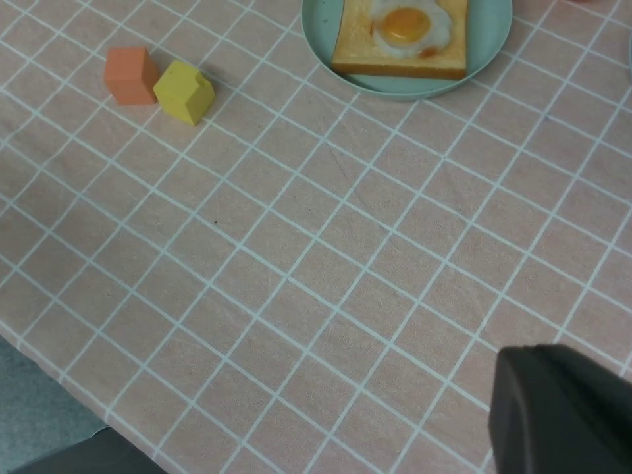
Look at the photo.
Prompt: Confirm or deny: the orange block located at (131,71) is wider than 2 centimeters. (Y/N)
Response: Y.

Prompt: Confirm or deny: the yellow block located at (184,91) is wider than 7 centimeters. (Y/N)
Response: N.

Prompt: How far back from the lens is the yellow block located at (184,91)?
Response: Depth: 51.0 centimeters.

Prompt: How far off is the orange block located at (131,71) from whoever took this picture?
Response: 52.1 centimeters, roughly.

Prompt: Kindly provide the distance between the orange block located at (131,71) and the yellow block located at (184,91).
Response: It comes to 5.3 centimeters.

